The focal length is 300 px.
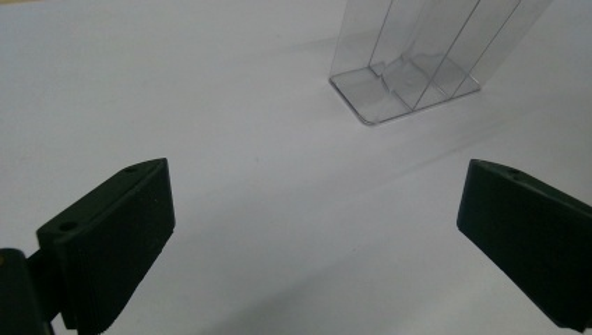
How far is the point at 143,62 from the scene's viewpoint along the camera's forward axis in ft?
0.762

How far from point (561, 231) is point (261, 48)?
9.58 inches

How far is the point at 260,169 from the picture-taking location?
0.617 ft

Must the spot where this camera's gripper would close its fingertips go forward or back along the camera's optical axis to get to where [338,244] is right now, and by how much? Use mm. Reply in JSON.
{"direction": "forward", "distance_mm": 54}

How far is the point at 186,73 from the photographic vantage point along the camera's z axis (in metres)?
0.231

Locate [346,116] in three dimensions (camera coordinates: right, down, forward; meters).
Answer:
(0.037, -0.038, 0.224)

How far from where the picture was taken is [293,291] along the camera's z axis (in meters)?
0.149

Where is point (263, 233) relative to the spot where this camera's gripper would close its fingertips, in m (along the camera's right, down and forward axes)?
(-0.028, 0.034, 0.052)

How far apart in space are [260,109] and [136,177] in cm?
14.9

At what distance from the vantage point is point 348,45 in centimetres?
20.9

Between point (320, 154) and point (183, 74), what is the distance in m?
0.122

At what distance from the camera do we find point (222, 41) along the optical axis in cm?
25.9

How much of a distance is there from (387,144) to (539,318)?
0.415 ft

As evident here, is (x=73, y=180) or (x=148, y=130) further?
(x=148, y=130)

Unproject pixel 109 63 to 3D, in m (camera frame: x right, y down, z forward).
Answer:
(-0.141, -0.079, 0.227)

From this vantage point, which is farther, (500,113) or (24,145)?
(500,113)

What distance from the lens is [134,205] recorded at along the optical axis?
0.233 feet

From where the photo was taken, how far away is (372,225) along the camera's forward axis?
0.573ft

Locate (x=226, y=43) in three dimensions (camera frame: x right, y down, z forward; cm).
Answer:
(-5.9, -10.6, 25.8)

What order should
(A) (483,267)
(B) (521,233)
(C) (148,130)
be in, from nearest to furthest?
(B) (521,233), (A) (483,267), (C) (148,130)

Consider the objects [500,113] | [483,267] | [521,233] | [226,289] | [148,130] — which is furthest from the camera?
[500,113]

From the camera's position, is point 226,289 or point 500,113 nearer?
point 226,289

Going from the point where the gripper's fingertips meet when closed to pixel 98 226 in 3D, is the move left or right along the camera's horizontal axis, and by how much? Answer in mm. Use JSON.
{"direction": "left", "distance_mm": 50}

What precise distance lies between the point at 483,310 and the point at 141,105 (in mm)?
239

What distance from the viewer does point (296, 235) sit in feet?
0.544

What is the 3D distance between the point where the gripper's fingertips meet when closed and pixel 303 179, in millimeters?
76

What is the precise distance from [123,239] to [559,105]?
340mm
